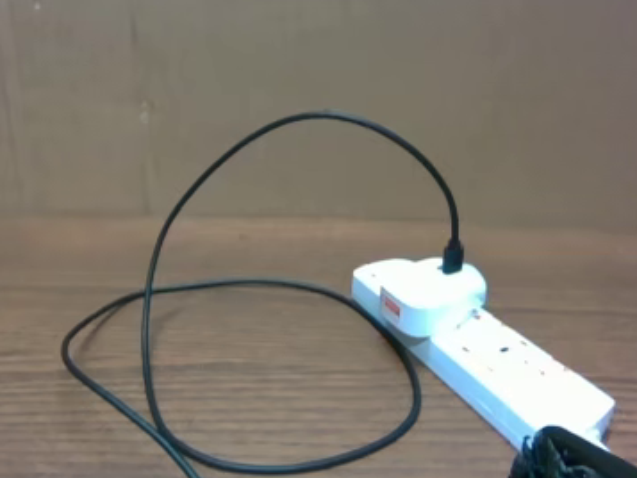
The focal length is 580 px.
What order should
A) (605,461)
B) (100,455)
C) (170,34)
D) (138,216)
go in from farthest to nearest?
(138,216) > (170,34) > (100,455) > (605,461)

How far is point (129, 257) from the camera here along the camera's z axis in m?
0.539

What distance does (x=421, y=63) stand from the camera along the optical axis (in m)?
0.569

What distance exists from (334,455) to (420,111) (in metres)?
0.369

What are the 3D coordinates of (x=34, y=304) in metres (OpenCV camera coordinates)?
(-0.236, 0.054, 0.456)

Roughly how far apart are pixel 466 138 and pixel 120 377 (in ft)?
1.334

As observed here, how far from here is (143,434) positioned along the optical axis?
33.6 centimetres

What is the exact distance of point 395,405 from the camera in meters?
0.373

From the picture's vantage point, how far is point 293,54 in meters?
0.564

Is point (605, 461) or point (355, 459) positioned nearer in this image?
point (605, 461)

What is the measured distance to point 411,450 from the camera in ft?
1.113

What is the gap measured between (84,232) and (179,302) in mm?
184

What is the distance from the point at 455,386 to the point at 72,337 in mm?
276

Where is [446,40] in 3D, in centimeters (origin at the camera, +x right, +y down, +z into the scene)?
(11.8, -18.7, 56.1)

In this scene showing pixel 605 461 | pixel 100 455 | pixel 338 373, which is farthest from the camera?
pixel 338 373

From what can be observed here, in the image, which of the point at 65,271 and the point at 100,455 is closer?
the point at 100,455

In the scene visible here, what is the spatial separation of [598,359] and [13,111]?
1.916 ft

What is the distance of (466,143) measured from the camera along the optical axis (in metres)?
0.603

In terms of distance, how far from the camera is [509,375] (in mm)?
365

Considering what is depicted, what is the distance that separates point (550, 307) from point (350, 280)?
161mm

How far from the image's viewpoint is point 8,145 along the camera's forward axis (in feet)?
1.962

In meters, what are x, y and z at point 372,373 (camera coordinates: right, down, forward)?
(0.035, 0.092, 0.401)

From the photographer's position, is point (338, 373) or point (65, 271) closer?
point (338, 373)
